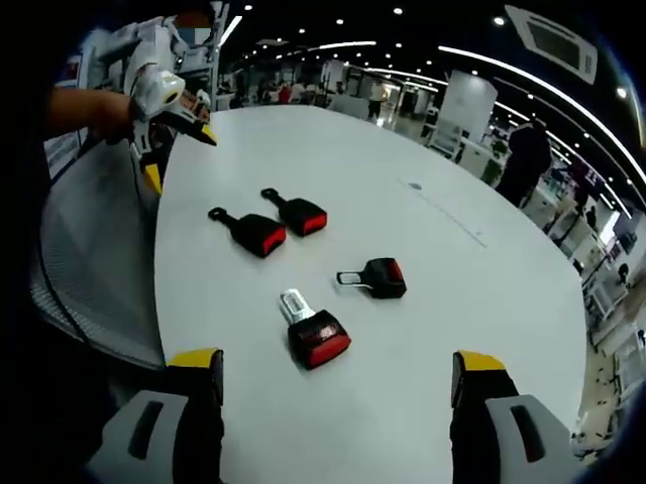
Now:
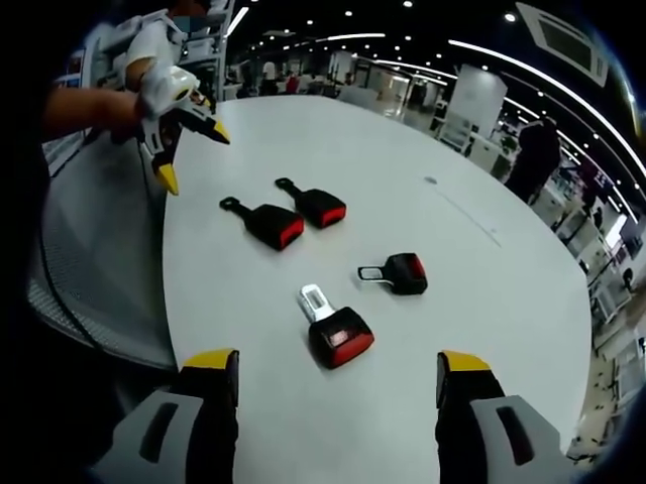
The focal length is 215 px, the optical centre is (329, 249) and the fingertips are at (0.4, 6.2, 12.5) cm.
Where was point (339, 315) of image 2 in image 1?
[316, 317]
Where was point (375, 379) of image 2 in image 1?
[353, 380]
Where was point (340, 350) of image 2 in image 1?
[317, 351]
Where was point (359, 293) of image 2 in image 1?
[338, 297]
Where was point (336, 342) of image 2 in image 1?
[313, 344]
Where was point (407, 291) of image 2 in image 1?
[386, 295]
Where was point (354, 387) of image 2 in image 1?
[333, 387]
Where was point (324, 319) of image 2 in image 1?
[302, 321]
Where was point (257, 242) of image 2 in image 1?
[242, 250]
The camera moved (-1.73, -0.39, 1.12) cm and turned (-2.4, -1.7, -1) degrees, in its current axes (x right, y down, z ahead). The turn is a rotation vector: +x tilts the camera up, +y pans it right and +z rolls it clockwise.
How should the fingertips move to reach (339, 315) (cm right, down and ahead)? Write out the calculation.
Same point in image 1: (316, 317)
Lens distortion: small
Corrected for the turn = (316, 317) rotated by (2.4, 1.7, 1) degrees = (321, 307)
Disparity in x = 321 - 339 = -18 px
Pixels from centre = 321 - 329 = -8 px
Depth = (focal length * move right - pixels from centre * move ahead) / disparity = (215 * (-1.73) - (-8) * 1.12) / (-18) = (-371.95 - (-8.96)) / (-18) = -362.99 / (-18) = 20.2 cm
Right of the camera ~ 1.0 cm
Down from the camera ~ 6.4 cm
From the fingertips = (right, down, depth) - fingertips = (1.0, 6.4, 20.2) - (0.4, 6.2, 12.5) = (0.6, 0.2, 7.7) cm
Between the fingers? no
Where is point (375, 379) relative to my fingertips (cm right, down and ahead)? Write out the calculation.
Same point in image 1: (353, 380)
Lens distortion: too large to triangulate
Depth by eye ~ 17.7 cm
Right of the camera ~ 4.5 cm
Down from the camera ~ 12.6 cm
From the fingertips = (right, down, depth) - fingertips = (4.5, 12.6, 17.7) - (0.4, 6.2, 12.5) = (4.1, 6.4, 5.2) cm
Between the fingers? no
